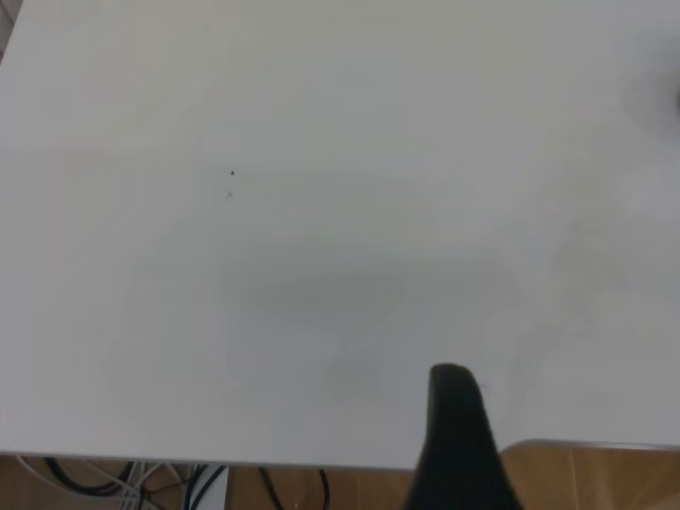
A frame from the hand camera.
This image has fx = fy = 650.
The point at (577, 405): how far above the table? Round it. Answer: 0 centimetres
